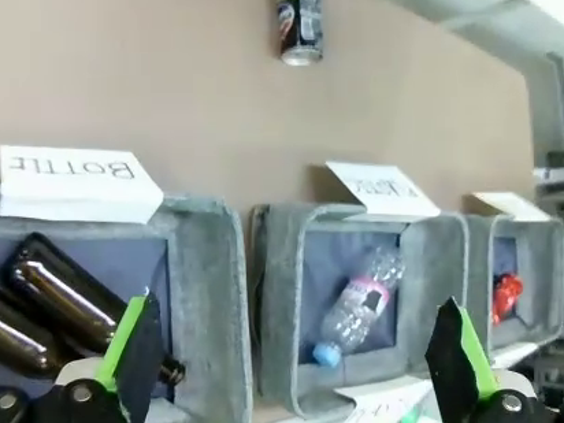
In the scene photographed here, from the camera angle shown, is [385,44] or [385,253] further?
[385,44]

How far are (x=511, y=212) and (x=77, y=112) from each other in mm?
649

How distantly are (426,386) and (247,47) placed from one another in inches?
18.57

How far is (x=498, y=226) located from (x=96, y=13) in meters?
0.719

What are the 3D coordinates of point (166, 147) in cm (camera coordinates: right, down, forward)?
(-11.9, -6.6, 49.9)

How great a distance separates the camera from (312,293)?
59.4 centimetres

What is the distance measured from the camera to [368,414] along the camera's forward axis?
1.772 ft

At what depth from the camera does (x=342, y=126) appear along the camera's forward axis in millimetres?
646

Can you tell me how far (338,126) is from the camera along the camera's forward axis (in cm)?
64.2

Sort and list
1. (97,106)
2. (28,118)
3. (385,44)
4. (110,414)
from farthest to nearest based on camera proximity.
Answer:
1. (385,44)
2. (97,106)
3. (28,118)
4. (110,414)

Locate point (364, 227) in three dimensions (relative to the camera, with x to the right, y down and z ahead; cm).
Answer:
(10.8, 2.2, 64.2)

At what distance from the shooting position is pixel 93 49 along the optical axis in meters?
0.456

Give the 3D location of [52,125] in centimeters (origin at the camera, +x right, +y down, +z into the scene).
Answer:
(-21.6, -8.0, 43.1)

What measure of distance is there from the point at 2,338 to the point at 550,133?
3.390 metres

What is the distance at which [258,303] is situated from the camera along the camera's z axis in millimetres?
535

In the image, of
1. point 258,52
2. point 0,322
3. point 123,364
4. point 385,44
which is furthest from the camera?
point 385,44

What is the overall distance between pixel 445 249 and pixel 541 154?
2.637 m

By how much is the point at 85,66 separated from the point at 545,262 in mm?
841

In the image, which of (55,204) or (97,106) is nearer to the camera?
(55,204)

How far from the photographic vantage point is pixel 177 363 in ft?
1.532

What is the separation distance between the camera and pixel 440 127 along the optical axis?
2.546 ft

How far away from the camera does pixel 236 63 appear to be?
555 millimetres

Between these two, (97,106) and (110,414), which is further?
(97,106)
